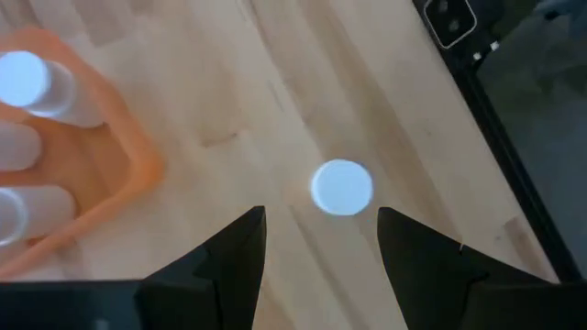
To correct an aim that landed on the bottle at (39, 86) when the white cap at (341, 184) was the target, which way in the image should it move, left or right?
Answer: Right
In this photo, which edge of the white cap at (341, 184) faces toward the bottle at (39, 86): right or left?
Answer: Left
In normalised coordinates running from -1 at the left edge to +1 at the right edge, is the orange basket at (101, 160)'s horizontal coordinate positive or negative?
Answer: Negative
Poking the orange basket at (101, 160) so it moves toward the image's vertical centre line: right or left side?
Answer: Left
